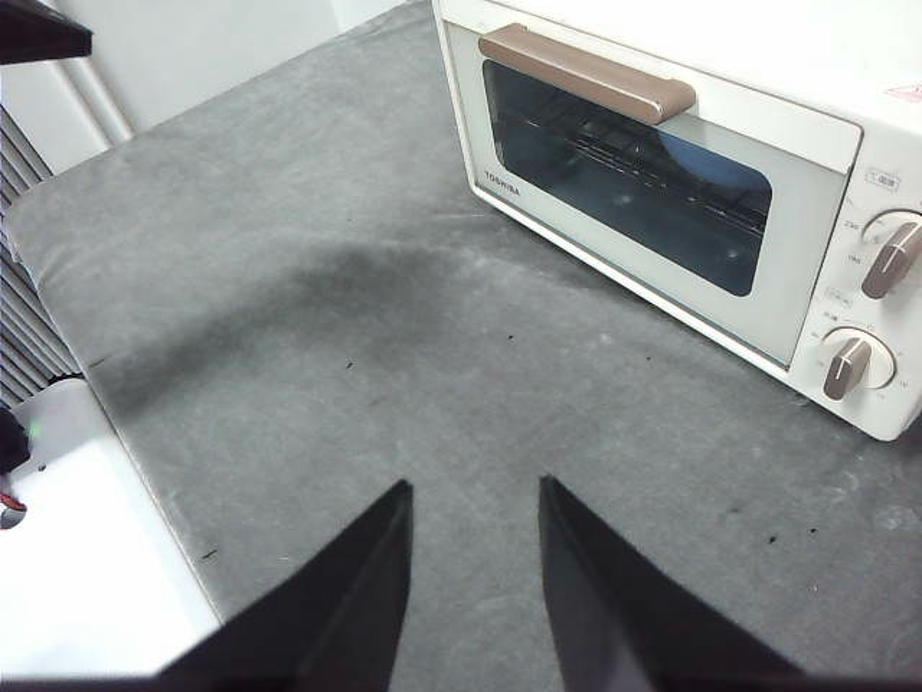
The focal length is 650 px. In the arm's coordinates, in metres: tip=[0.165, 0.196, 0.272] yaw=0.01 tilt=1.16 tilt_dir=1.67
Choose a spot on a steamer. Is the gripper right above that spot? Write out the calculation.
Steamer: at (806, 88)
Where the gripper would land: below the image
Gap right in the image ~ 0.132 m
Gap up in the image ~ 0.204 m
Image right, in the arm's axes = (cos(yaw), sin(yaw)) = (cos(0.01), sin(0.01)) = (1.000, 0.010)
Image up, in the arm's axes = (-sin(yaw), cos(yaw)) = (-0.010, 1.000)
Move = gap right * image right + gap up * image up = 0.132 * (1.000, 0.010) + 0.204 * (-0.010, 1.000) = (0.130, 0.205) m
New position = tip + move = (0.165, 0.196) + (0.130, 0.205) = (0.295, 0.401) m
Distance to move = sqrt(0.130**2 + 0.205**2) = 0.243 m
Lined up (within 0.02 m)? 0.243 >= 0.02, so no
